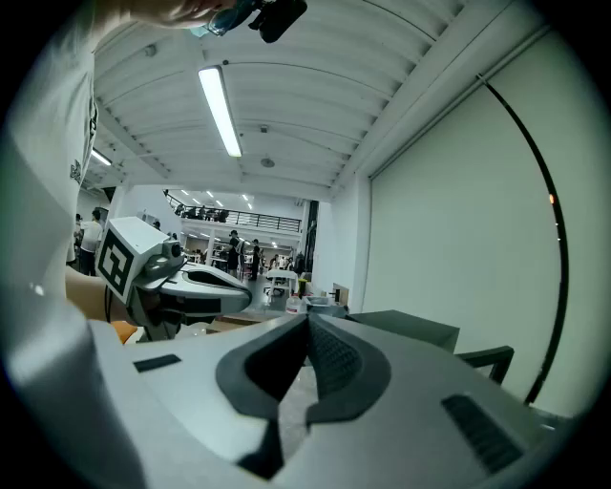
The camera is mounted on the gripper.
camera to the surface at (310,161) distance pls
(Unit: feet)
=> 7.6
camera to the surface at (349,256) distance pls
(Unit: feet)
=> 6.5
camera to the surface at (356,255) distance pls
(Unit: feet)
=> 6.0
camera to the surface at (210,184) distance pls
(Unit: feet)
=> 8.9
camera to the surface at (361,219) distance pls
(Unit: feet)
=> 6.2
